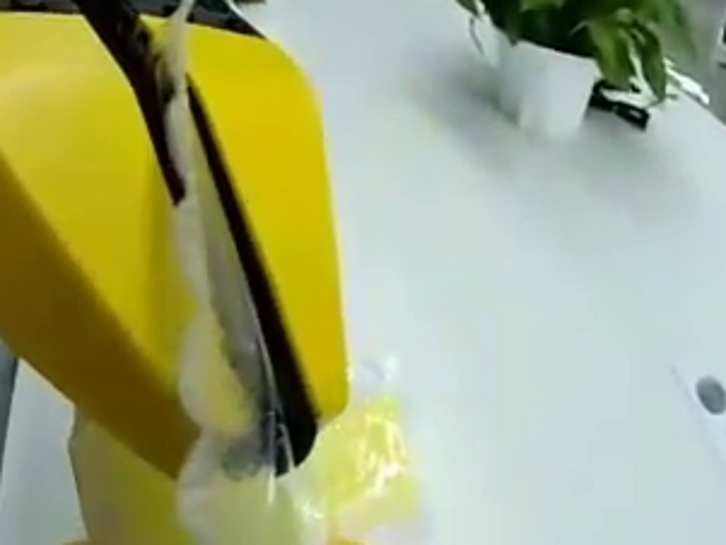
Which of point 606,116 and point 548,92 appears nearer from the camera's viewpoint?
point 548,92

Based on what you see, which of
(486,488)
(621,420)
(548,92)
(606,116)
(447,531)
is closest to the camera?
(447,531)

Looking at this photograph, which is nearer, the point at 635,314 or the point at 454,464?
the point at 454,464

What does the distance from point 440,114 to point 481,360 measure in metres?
0.425

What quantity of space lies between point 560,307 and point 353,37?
736 mm

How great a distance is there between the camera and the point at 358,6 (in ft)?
3.798

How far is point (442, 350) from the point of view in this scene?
407mm

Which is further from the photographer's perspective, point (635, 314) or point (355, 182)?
point (355, 182)

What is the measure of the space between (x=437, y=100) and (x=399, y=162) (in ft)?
0.672

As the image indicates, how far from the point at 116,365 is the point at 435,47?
1016 millimetres

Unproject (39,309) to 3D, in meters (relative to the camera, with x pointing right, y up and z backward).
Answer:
(-0.029, -0.003, -0.040)

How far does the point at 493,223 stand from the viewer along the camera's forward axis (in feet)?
1.742

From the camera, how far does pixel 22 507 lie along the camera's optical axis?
273mm

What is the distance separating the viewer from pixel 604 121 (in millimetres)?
748

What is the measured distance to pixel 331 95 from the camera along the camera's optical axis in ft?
2.431

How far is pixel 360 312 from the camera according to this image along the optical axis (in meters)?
0.433

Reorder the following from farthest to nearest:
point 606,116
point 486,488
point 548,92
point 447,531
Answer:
point 606,116, point 548,92, point 486,488, point 447,531

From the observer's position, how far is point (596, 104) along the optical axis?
0.774 m

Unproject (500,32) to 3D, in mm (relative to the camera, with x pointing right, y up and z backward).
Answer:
(206, 320, -626)

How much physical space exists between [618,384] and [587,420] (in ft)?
0.172

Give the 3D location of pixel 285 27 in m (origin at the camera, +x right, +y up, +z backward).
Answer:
(-0.137, 0.534, -1.015)

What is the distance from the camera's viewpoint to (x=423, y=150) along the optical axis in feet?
2.070

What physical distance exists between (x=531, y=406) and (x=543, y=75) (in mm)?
444
